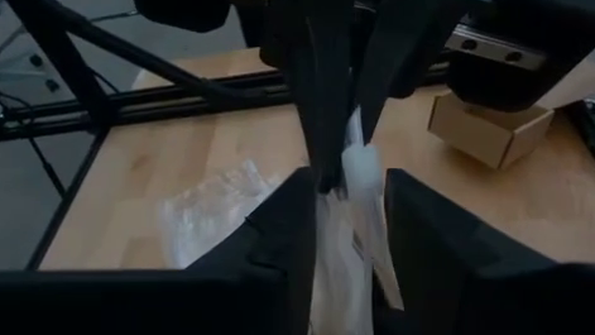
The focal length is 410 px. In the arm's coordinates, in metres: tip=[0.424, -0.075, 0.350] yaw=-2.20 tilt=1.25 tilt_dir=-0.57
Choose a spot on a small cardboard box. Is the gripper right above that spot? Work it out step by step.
Small cardboard box: at (495, 135)
Spot straight below the gripper: below the image
Error right in the image ≈ 0.162 m
Error up in the image ≈ 0.270 m
Image right, in the arm's axes = (cos(yaw), sin(yaw)) = (cos(-2.20), sin(-2.20)) = (-0.589, -0.808)
Image up, in the arm's axes = (-sin(yaw), cos(yaw)) = (0.808, -0.589)
Move = error right × image right + error up × image up = 0.162 × (-0.589, -0.808) + 0.270 × (0.808, -0.589) = (0.123, -0.290) m
New position = tip + move = (0.424, -0.075) + (0.123, -0.290) = (0.547, -0.365) m
Length of the move = √(0.123² + (-0.290)²) = 0.315 m
Lined up (within 0.02 m)? 0.315 ≥ 0.02, so no
